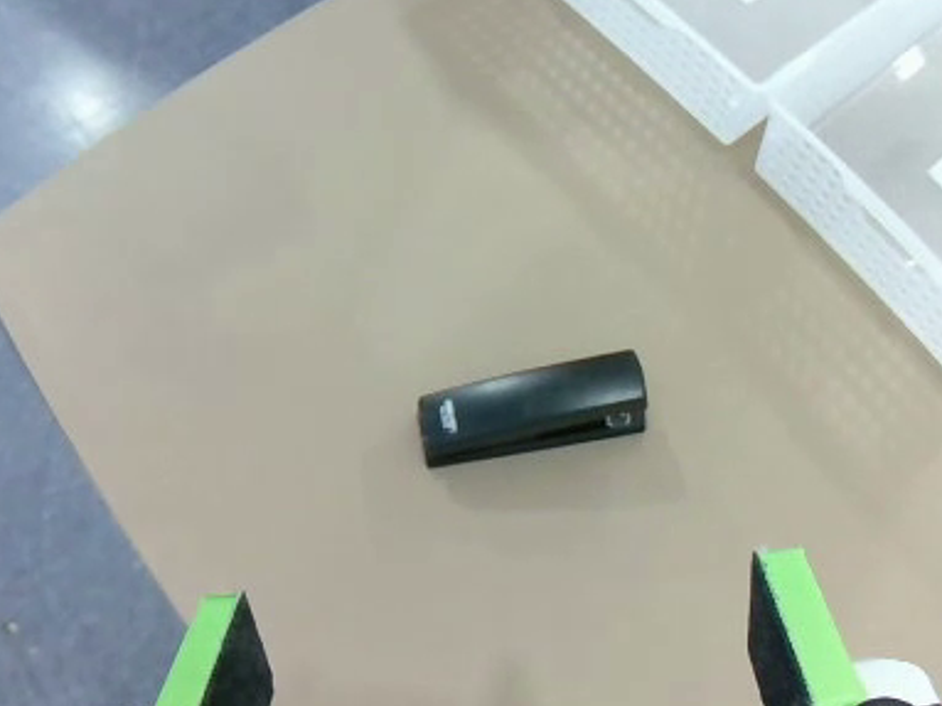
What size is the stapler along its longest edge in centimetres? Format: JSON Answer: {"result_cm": 11.4}
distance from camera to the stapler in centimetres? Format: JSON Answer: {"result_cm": 43.4}
